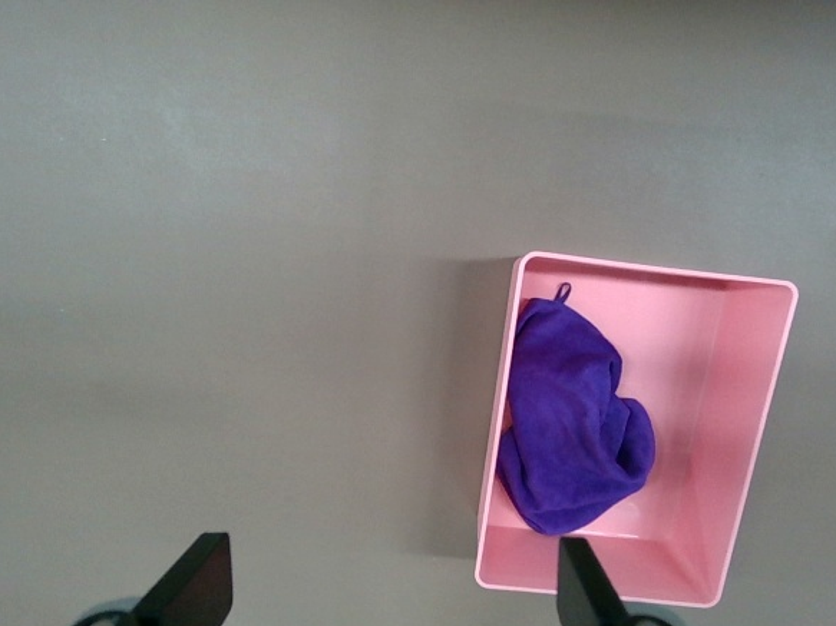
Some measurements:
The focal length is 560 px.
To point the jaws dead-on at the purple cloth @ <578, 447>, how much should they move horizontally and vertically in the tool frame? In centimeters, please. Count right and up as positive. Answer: +16.0, -9.1
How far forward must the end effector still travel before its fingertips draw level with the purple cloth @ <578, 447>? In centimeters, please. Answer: 39.4
